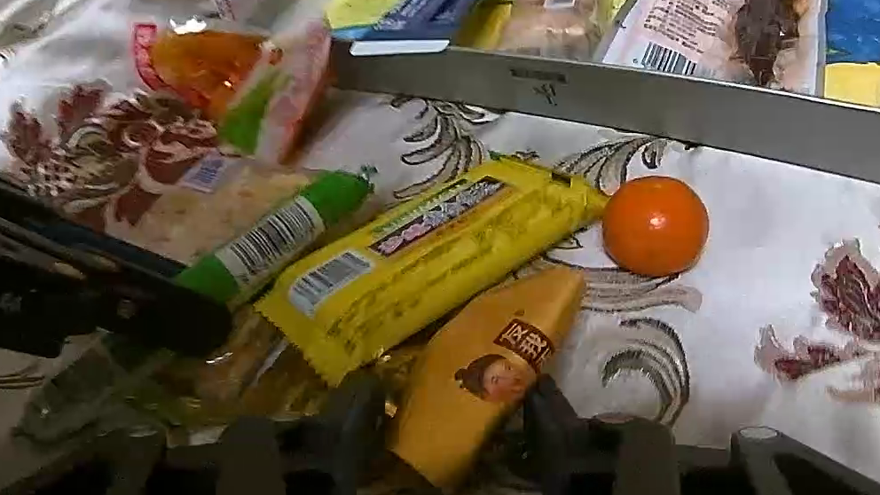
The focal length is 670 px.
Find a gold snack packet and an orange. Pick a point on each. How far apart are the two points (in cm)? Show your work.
Gold snack packet: at (360, 295), depth: about 18.7 cm
Orange: at (656, 219), depth: about 19.1 cm
Difference in the image plane: about 8.9 cm
Depth difference = 19.1 - 18.7 = 0.4 cm
Straight-line distance = sqrt(difference in the image plane^2 + depth difference^2) = sqrt(8.9^2 + 0.4^2) = 8.9 cm
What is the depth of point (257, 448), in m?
0.085
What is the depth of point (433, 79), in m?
0.277
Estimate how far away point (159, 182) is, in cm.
27.3
